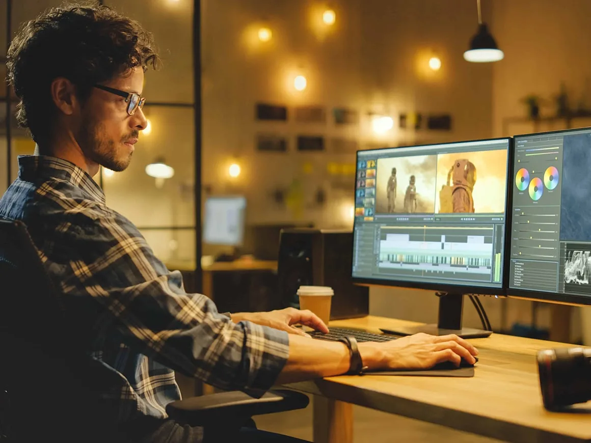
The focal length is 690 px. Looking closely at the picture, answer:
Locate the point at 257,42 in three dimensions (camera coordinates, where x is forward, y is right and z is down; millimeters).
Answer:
(4926, -273, -1275)

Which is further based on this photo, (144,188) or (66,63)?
(144,188)

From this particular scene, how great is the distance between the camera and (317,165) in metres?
5.17

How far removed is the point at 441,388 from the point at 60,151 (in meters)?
0.83

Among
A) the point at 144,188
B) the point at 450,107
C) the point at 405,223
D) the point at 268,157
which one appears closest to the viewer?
the point at 405,223

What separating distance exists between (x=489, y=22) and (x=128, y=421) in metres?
6.03

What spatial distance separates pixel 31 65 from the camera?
1.35 metres

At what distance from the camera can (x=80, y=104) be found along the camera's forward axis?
4.38 feet

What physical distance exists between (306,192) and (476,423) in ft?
13.5

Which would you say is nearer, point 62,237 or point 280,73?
point 62,237

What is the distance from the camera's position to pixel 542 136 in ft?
5.09

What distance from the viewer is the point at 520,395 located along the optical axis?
3.85ft

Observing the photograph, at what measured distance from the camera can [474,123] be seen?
20.0 ft

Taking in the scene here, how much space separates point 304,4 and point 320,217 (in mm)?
1576

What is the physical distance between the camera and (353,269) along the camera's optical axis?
6.49 ft

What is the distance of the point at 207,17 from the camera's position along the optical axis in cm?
468

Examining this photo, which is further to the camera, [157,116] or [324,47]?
[324,47]

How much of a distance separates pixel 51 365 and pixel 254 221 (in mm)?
3816

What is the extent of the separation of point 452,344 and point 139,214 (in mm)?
3096

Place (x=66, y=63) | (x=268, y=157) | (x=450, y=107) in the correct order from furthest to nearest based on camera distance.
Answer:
(x=450, y=107)
(x=268, y=157)
(x=66, y=63)

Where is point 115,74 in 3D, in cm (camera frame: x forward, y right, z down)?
(136, -35, -29)

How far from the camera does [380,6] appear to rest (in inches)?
217

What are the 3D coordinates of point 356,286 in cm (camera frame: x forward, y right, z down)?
(211, 19, 20)
